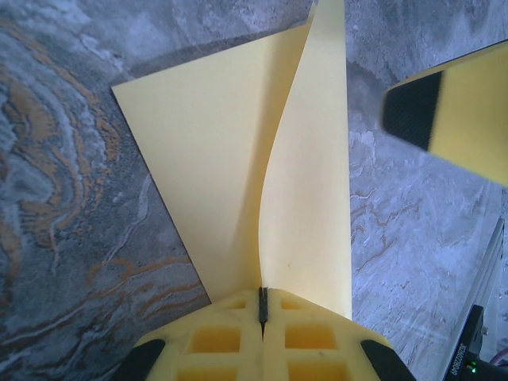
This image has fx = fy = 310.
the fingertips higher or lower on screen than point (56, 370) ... higher
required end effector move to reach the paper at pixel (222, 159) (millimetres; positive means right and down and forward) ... -11, -44, 9
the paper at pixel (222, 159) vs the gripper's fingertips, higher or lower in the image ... higher
